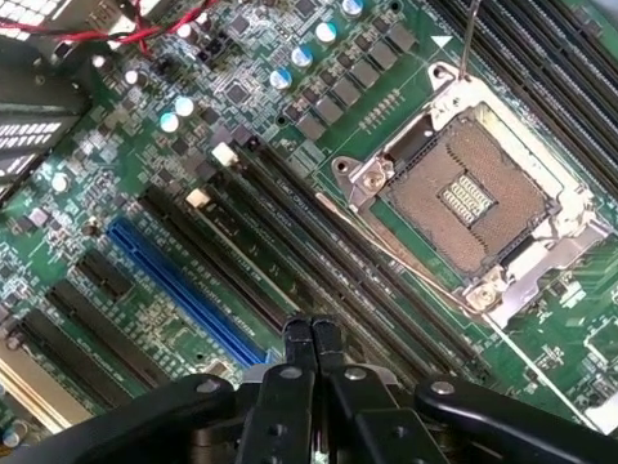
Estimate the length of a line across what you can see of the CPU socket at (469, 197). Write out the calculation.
Physical span: about 6.5 cm
Edge pixels: (426, 239), (537, 132)
Apparent span = sqrt((537 - 426)^2 + (239 - 132)^2) = 154 px
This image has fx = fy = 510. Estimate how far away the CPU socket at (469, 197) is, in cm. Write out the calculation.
Depth = focal length * physical span / apparent span = 510 * 6.5 / 154 = 21.5 cm
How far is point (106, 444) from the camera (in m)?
0.081
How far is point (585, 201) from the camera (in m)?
0.212
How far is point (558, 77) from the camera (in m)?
0.205
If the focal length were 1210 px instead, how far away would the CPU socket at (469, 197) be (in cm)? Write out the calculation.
Depth = focal length * physical span / apparent span = 1210 * 6.5 / 154 = 51.1 cm
